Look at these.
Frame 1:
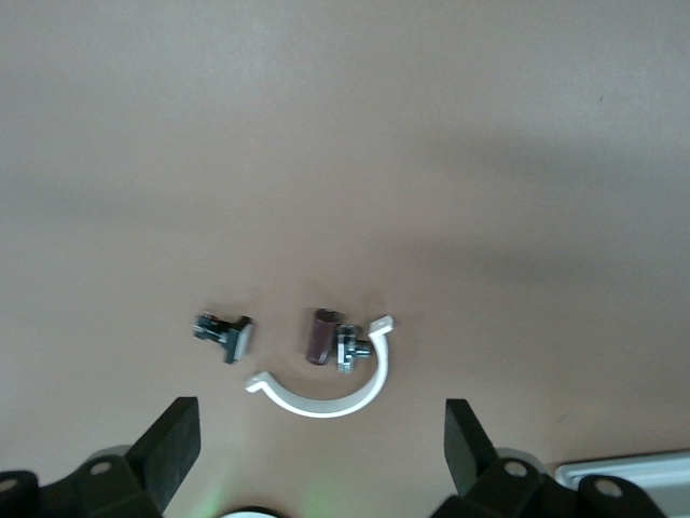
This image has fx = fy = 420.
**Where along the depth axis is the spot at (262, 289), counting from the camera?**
48.7 centimetres

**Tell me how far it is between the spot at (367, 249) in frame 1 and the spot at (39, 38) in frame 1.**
38.1 centimetres

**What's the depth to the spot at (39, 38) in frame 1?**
39.9 centimetres

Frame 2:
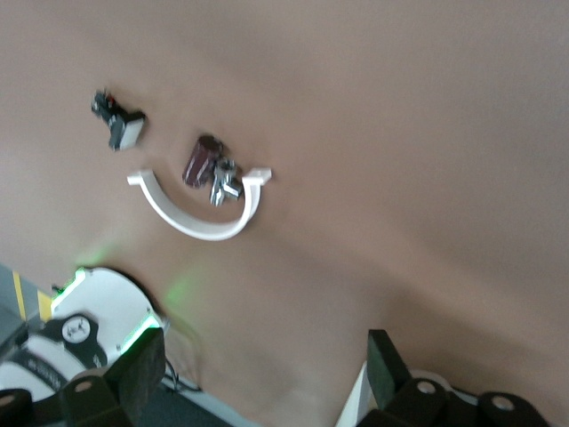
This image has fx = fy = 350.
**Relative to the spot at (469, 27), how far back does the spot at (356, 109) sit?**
6.2 centimetres

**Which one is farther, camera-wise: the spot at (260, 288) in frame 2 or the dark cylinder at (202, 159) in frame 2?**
The spot at (260, 288) in frame 2

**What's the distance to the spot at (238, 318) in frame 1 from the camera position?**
50.1 centimetres

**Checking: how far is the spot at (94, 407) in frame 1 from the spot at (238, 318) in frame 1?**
26.3 centimetres

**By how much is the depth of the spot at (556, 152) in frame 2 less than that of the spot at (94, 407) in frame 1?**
28.3 centimetres

